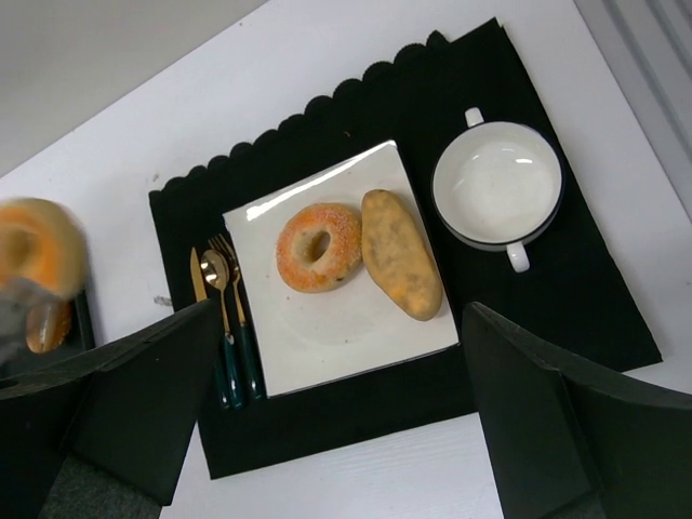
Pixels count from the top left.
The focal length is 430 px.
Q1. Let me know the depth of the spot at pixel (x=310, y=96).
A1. 19.3 inches

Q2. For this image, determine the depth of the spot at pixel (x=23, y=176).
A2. 26.5 inches

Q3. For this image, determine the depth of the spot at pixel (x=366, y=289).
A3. 16.8 inches

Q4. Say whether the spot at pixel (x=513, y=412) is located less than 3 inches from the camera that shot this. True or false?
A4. False

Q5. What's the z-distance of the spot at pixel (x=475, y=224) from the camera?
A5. 15.0 inches

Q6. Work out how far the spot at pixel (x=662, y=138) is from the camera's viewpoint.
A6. 14.3 inches

